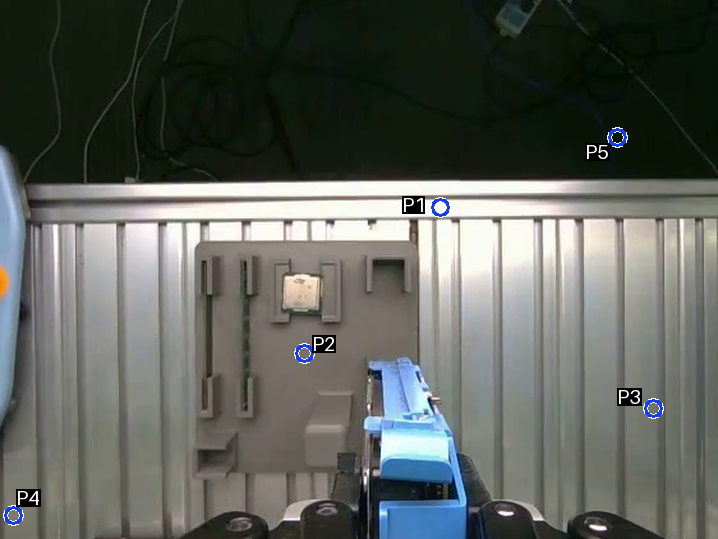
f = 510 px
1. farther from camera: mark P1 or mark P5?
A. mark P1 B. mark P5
B. mark P5
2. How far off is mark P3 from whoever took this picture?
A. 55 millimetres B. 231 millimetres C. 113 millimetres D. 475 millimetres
D. 475 millimetres
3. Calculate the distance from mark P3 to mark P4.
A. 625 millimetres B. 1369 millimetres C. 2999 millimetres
A. 625 millimetres
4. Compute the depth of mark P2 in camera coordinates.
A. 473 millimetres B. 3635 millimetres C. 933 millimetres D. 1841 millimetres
A. 473 millimetres
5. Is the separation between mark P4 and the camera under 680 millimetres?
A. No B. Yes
B. Yes
